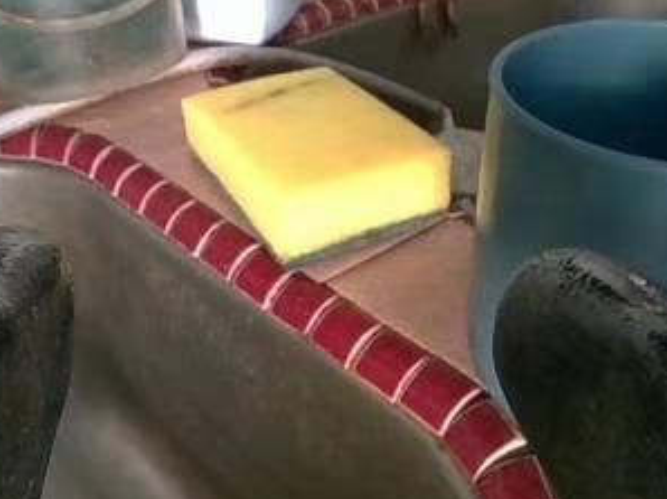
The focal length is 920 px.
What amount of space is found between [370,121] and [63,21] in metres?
0.139

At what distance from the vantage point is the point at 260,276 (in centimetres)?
31.6

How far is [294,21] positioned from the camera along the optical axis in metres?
0.513

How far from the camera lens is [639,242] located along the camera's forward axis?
190 millimetres

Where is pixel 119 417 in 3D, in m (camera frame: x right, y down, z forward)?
(-0.104, 0.081, 0.429)

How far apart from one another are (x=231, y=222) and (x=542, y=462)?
0.245m

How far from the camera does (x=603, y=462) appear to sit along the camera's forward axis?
3.41 inches

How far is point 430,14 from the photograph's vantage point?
58.3 cm

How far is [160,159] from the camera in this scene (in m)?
0.377

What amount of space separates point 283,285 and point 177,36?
16.6 centimetres

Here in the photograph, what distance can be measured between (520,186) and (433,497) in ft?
0.340

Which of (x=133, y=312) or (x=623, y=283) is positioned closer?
(x=623, y=283)

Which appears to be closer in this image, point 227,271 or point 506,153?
point 506,153

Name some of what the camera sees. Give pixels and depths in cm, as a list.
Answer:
- mug [665,186]: 18.1 cm

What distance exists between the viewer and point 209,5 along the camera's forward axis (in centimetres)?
45.8

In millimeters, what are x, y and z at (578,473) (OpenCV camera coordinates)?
(24, 22, 92)

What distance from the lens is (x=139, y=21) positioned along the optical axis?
1.283 feet

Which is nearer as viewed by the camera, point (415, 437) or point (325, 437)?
point (415, 437)
